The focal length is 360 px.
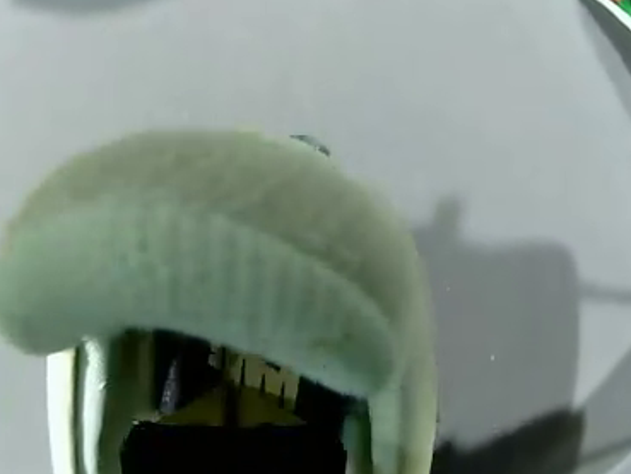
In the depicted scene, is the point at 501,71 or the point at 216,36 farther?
the point at 501,71

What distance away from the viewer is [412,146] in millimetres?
157

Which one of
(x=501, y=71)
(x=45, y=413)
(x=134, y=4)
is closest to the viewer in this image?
(x=45, y=413)

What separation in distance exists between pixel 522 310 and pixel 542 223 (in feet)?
0.15

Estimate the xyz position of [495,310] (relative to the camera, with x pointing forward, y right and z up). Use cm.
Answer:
(15.4, 8.7, -3.3)

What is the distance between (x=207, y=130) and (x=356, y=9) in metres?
0.10

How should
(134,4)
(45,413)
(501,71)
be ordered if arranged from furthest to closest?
(501,71), (134,4), (45,413)

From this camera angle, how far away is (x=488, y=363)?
152 millimetres

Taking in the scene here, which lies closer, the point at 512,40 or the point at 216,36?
the point at 216,36

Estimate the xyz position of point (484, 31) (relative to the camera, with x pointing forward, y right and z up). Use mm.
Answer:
(173, 106, 120)

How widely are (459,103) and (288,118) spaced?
0.09 m

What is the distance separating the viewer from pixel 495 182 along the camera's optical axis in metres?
0.16

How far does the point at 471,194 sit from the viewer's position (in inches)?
6.23

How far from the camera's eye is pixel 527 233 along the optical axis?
16.1 cm

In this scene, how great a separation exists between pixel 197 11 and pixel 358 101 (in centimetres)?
9.4

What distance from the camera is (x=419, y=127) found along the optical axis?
0.16 metres

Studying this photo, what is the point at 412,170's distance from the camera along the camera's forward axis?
15.5 centimetres

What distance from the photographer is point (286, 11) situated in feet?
0.52

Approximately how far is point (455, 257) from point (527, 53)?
144 millimetres

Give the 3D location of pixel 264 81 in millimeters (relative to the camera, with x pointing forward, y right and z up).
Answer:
(151, -21, 70)

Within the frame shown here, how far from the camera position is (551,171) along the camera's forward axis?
0.17 metres

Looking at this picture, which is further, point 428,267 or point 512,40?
point 512,40

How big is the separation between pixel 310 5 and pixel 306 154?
8.5 centimetres
